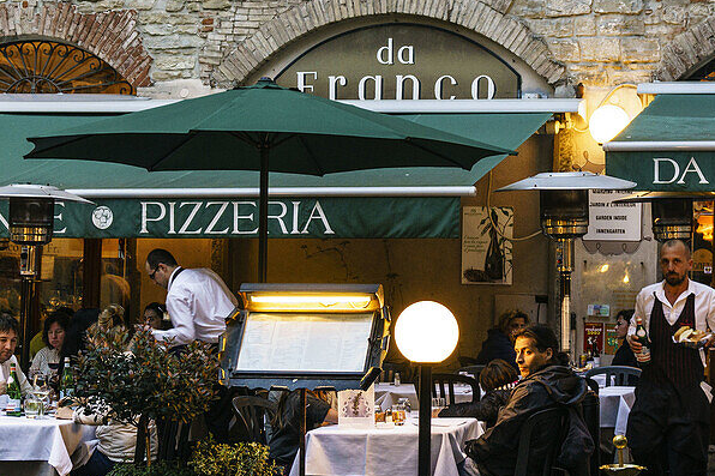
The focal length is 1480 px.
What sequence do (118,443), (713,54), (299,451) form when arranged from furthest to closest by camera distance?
(713,54) → (118,443) → (299,451)

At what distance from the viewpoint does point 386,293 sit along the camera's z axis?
528 inches

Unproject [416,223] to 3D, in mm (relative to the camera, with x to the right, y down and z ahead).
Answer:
(411, -100, 10244)

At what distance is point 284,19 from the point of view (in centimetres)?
1244

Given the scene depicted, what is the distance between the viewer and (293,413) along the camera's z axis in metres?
8.13

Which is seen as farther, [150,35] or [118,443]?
[150,35]

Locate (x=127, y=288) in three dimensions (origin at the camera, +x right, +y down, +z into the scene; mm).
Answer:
(-2141, 469, 13859)

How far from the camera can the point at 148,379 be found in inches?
266

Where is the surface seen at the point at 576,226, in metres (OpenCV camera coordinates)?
(1.57, -0.09, 10.62)

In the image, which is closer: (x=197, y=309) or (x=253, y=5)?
(x=197, y=309)

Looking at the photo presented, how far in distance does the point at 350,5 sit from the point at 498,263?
2.60 m

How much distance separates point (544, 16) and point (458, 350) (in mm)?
3176

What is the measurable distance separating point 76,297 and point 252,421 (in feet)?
19.4

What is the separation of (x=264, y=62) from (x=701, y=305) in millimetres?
5034

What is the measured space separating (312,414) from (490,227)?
5.12 meters

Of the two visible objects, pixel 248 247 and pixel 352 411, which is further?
pixel 248 247

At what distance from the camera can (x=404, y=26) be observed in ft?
41.0

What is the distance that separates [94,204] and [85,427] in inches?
124

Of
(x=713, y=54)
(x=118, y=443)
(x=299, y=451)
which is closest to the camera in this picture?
(x=299, y=451)

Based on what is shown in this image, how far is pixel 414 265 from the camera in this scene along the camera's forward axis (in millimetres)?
13523

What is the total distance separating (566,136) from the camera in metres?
12.0

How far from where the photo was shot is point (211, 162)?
8.62 metres

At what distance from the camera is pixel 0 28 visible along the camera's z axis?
13.0 metres
